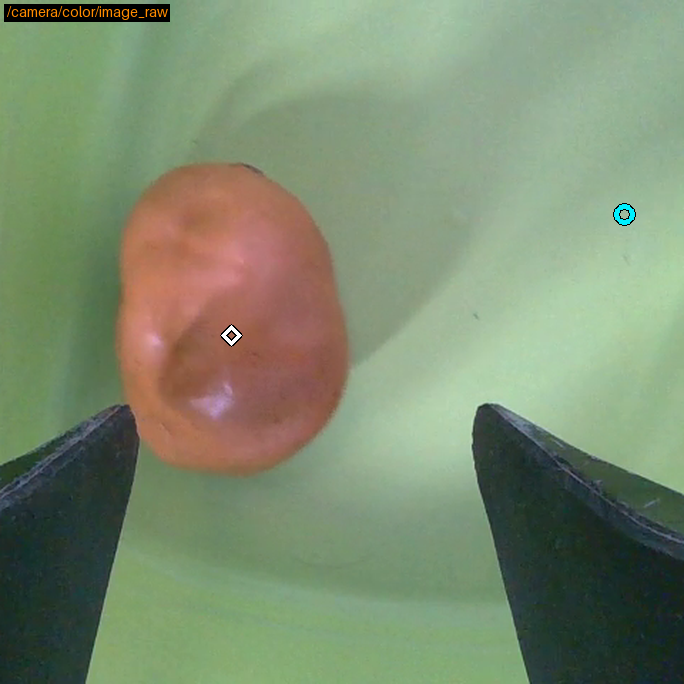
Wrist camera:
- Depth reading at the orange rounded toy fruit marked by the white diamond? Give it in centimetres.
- Estimated at 15.4 centimetres.
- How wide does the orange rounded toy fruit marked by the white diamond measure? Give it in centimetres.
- My estimate is 6.1 centimetres.
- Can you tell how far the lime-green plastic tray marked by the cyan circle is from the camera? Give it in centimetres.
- Somewhere near 21.6 centimetres.
